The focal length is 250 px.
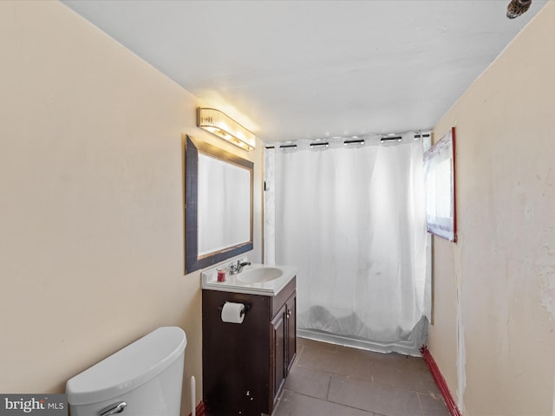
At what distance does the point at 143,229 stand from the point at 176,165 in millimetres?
449

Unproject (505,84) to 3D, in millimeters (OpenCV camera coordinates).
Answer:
(1035, -562, 1149)

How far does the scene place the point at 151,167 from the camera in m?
1.34

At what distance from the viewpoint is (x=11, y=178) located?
787 millimetres

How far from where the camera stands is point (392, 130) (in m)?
2.45

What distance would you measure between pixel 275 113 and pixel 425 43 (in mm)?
1111

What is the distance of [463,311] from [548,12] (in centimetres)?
153

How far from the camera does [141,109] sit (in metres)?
1.28

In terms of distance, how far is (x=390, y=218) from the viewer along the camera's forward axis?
2533 millimetres

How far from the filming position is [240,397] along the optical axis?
1.66 m

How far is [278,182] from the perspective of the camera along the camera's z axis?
2891mm

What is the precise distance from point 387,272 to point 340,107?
1.67m

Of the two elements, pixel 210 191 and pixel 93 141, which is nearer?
pixel 93 141

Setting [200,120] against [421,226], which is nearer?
[200,120]

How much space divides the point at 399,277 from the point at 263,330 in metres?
1.57

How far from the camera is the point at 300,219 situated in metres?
2.82

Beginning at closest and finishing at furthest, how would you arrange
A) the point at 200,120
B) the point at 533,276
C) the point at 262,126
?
the point at 533,276 → the point at 200,120 → the point at 262,126

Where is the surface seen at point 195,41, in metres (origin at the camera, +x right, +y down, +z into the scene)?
(-0.37, -0.74, 1.13)

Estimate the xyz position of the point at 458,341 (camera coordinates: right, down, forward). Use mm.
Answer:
(1202, 891, 1681)

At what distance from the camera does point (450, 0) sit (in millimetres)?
897

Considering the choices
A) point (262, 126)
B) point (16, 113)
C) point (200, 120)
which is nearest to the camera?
point (16, 113)

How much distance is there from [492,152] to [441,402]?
1842mm

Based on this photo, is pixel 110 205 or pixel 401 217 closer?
pixel 110 205
